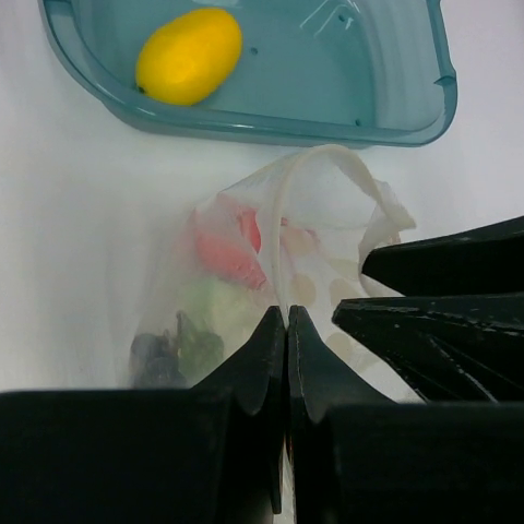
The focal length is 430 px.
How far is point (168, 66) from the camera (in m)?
0.325
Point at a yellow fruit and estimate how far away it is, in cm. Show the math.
Position in the image: (192, 54)
Edge pixels: (161, 27), (219, 85)
Span in pixels = sqrt((219 - 161)**2 + (85 - 27)**2) = 82 px
Actual span ~ 6.3 cm
Depth = focal length * actual span / span in pixels = 430 * 6.3 / 82 = 33.0 cm
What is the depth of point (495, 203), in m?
0.553
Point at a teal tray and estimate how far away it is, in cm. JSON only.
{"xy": [345, 71], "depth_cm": 47.6}
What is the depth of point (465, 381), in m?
0.146
